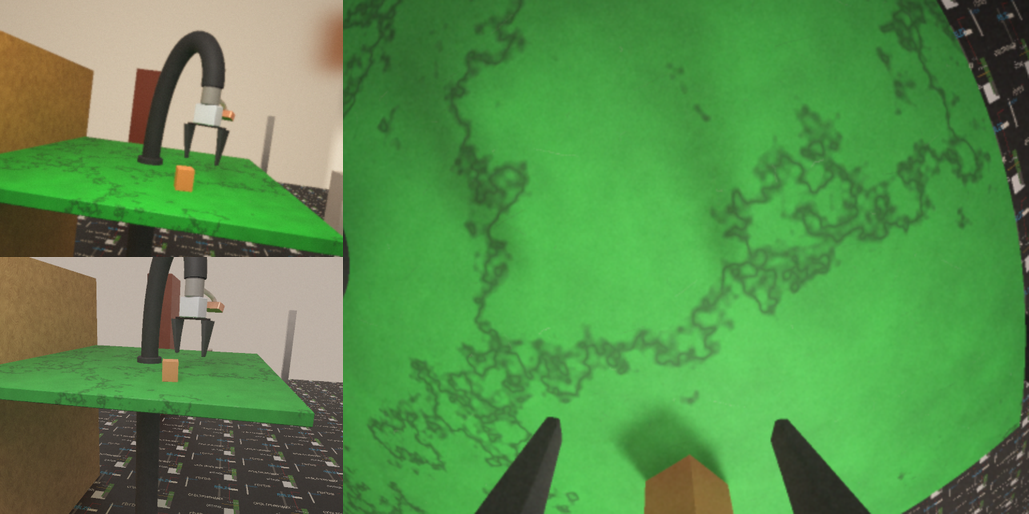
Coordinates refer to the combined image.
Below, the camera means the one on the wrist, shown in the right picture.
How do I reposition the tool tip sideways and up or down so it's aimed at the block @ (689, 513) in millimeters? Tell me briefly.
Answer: Needs 15 millimeters right and 73 millimeters down to point at the block @ (689, 513).
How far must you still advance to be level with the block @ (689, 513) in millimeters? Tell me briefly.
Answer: Roughly 12 millimeters ahead of the tips.
